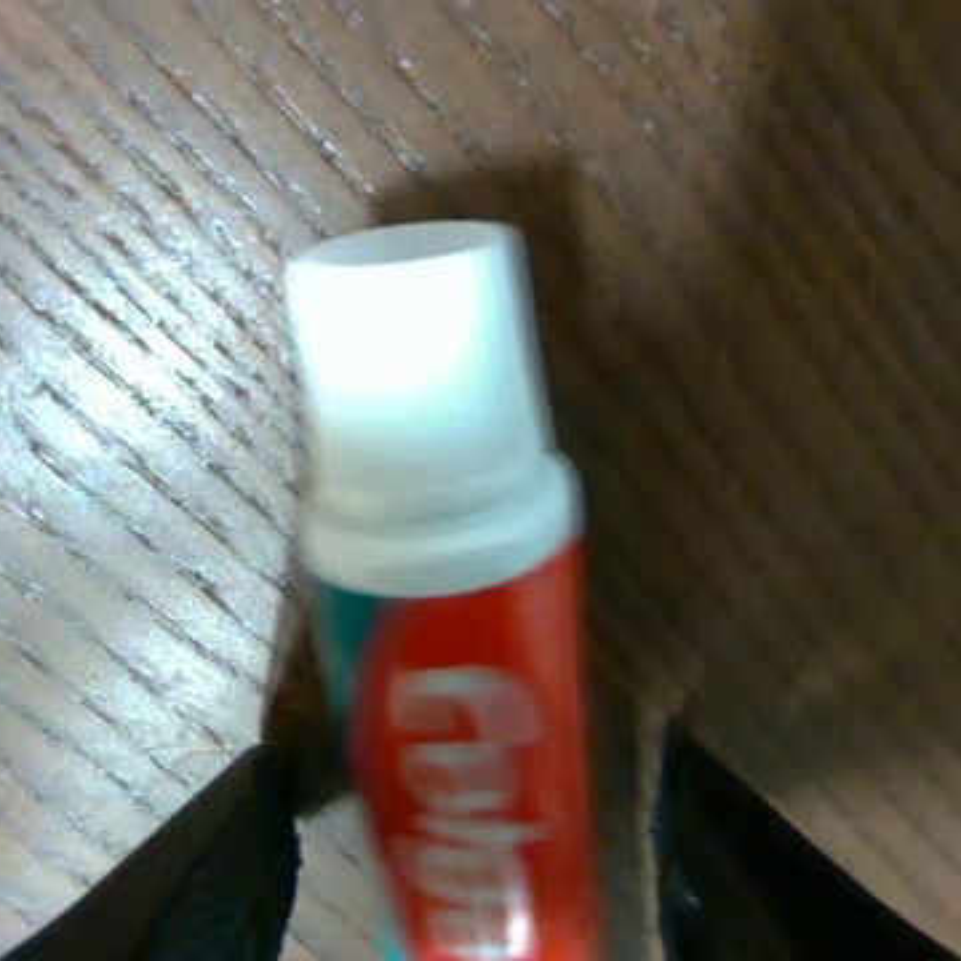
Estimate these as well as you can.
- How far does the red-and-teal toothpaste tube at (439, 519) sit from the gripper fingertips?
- ~1.6 inches
